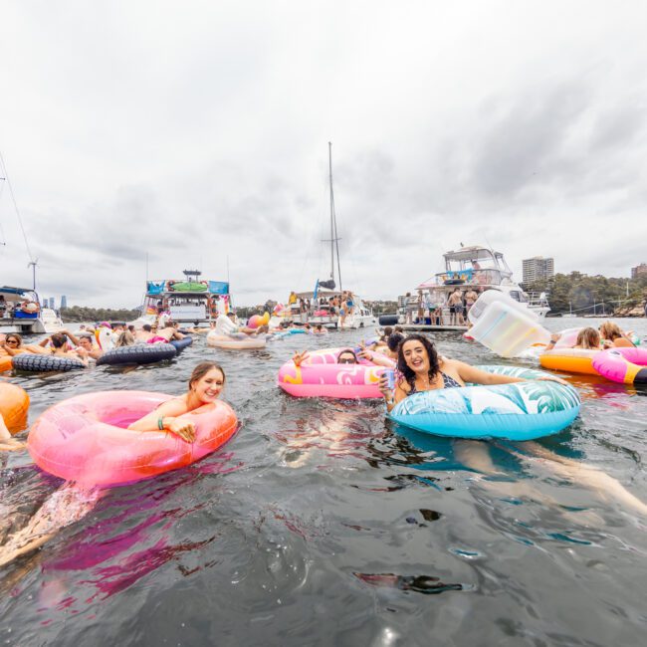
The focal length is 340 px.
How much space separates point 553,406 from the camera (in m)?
3.71

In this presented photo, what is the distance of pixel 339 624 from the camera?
164cm

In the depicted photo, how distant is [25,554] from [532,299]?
1144 inches

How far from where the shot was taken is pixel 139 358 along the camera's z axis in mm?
9672

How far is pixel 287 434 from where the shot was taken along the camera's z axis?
14.1 ft

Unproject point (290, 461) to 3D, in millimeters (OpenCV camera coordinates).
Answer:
(-337, 1395, 3477)

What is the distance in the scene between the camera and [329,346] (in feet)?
50.5

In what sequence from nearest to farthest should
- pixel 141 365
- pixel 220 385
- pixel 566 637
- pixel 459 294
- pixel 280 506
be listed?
1. pixel 566 637
2. pixel 280 506
3. pixel 220 385
4. pixel 141 365
5. pixel 459 294

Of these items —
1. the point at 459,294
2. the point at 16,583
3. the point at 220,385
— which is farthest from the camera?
the point at 459,294

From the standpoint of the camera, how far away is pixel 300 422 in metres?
4.77

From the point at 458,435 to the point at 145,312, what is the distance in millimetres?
27659

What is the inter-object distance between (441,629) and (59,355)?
35.3ft

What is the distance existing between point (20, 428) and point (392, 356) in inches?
245

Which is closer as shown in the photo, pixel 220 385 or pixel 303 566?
pixel 303 566

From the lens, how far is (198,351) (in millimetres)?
13422

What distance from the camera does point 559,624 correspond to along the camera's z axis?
161cm

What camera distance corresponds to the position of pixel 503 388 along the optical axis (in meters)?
3.83

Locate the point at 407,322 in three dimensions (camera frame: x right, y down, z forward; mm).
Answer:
(6112, -108, 24969)

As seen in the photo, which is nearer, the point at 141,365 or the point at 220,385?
the point at 220,385

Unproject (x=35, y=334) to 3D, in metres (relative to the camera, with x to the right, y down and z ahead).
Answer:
(-19.31, 0.77, 23.03)

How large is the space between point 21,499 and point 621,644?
399cm

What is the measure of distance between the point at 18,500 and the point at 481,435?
430 centimetres

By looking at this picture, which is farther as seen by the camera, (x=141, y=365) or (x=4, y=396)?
(x=141, y=365)
